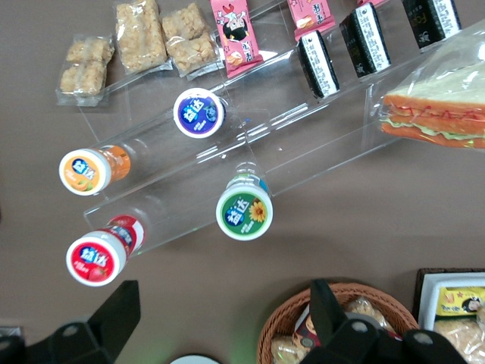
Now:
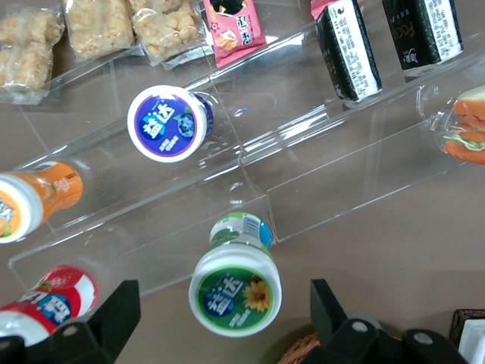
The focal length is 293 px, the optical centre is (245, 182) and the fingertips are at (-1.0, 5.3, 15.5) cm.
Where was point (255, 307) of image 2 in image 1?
[257, 219]
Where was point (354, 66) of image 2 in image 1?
[320, 75]
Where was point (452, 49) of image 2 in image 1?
[383, 64]
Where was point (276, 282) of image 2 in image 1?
[270, 206]
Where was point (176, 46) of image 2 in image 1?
[198, 63]
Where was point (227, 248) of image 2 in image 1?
[239, 183]
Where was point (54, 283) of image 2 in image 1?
[120, 223]
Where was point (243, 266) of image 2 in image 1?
[249, 192]
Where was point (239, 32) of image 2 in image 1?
[244, 53]
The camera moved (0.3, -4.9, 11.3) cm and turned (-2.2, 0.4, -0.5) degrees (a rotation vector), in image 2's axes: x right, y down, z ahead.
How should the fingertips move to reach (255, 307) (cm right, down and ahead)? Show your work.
Same point in image 1: (257, 219)
Lens distortion: small
Without the rotation = (257, 219) rotated by (2.2, -0.4, 0.5) degrees = (255, 208)
Disparity in y = 208 − 307 = -99 px
Pixels from centre = 208 − 182 = 26 px
Depth = (focal length × move down − pixels from centre × move ahead) / disparity = (293 × (-4.9) − 26 × 11.3) / (-99) = (-1435.7 − 293.8) / (-99) = -1729.5 / (-99) = 17.5 cm
Right of the camera = (x − centre x) × depth / focal length = (255 − 245) × 17.5 / 293 = 0.6 cm
Down from the camera = (y − centre y) × depth / focal length = (307 − 182) × 17.5 / 293 = 7.5 cm
Offset = (right, down, depth) − fingertips = (0.6, 7.5, 17.5) − (-1.0, 5.3, 15.5) = (1.6, 2.2, 2.0) cm
Would the fingertips close on that exact spot? no
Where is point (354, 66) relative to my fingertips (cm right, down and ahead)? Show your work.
Same point in image 1: (320, 75)
Lens distortion: small
Without the rotation = (320, 75) rotated by (2.2, -0.4, 0.5) degrees = (320, 63)
Disparity in x = 320 − 354 = -34 px
Pixels from centre = 320 − 245 = 75 px
Depth = (focal length × move right − pixels from centre × move ahead) / disparity = (293 × 0.3 − 75 × 11.3) / (-34) = (87.9 − 847.5) / (-34) = -759.6 / (-34) = 22.3 cm
Right of the camera = (x − centre x) × depth / focal length = (354 − 245) × 22.3 / 293 = 8.3 cm
Down from the camera = (y − centre y) × depth / focal length = (66 − 182) × 22.3 / 293 = -8.8 cm
Offset = (right, down, depth) − fingertips = (8.3, -8.8, 22.3) − (-1.0, 5.3, 15.5) = (9.3, -14.1, 6.8) cm
Would the fingertips close on that exact spot? no
